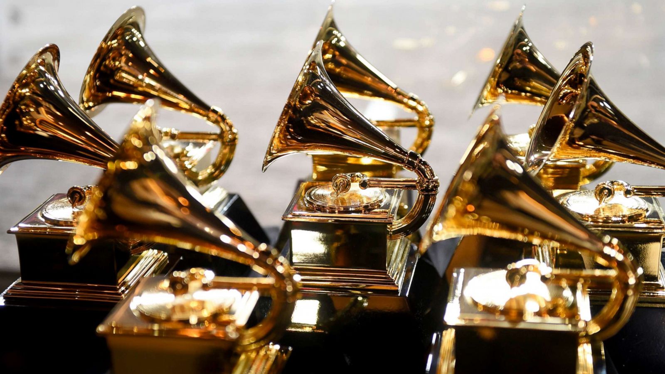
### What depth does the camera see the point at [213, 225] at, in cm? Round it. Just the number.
66

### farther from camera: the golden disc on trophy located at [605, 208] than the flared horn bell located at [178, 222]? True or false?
True

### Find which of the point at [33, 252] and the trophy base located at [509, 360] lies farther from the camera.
point at [33, 252]

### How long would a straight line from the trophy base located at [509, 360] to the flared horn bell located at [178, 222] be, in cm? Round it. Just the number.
22

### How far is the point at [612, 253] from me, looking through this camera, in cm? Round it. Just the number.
65

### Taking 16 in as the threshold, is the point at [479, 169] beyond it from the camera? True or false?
True

